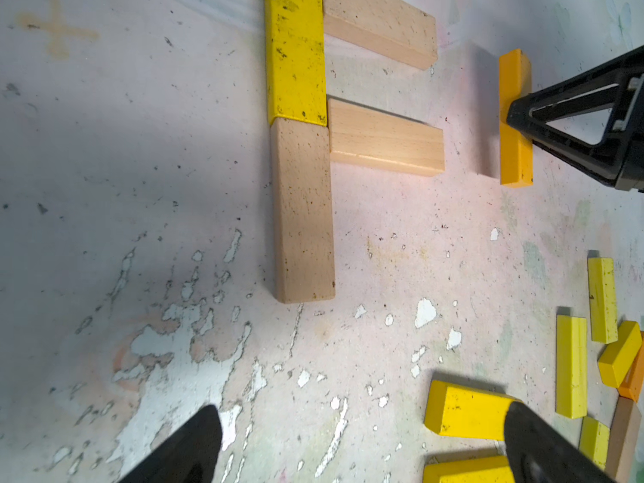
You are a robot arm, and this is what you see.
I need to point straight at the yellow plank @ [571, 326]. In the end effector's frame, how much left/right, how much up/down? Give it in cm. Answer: 20.3 cm right; 10.6 cm down
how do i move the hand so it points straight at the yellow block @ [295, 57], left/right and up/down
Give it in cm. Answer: 3.5 cm left; 10.1 cm up
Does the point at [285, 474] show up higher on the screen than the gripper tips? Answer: no
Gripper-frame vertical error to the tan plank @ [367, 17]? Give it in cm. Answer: 12.4 cm up
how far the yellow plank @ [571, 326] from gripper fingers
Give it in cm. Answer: 27.7 cm
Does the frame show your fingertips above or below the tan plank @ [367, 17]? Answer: below
